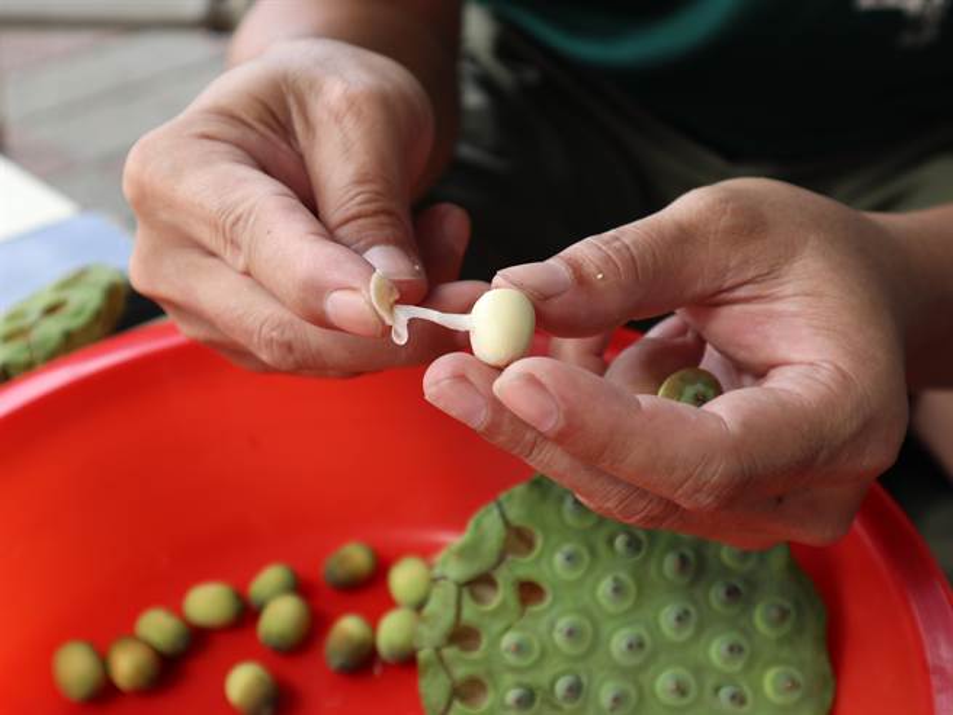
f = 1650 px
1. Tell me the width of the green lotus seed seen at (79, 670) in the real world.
Approx. 0.5 inches.
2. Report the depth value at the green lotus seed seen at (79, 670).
Approx. 17.0 inches.
